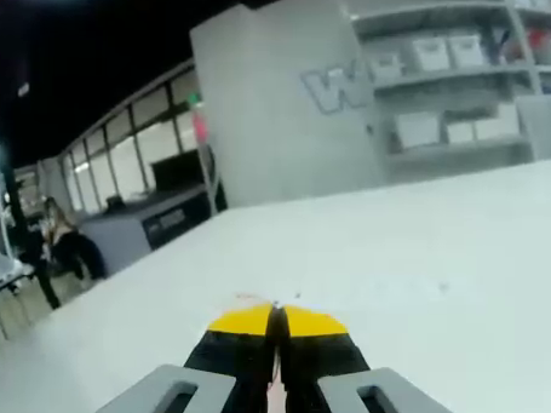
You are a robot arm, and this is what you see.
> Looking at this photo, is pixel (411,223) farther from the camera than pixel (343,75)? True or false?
false
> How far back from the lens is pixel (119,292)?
About 0.47 m.
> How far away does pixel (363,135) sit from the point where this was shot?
Depth: 2.26 m.
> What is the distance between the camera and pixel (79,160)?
Estimated at 4.19 m.
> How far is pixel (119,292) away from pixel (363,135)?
I'd say 2.31 m.
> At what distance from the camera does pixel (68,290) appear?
About 1.98 m from the camera.
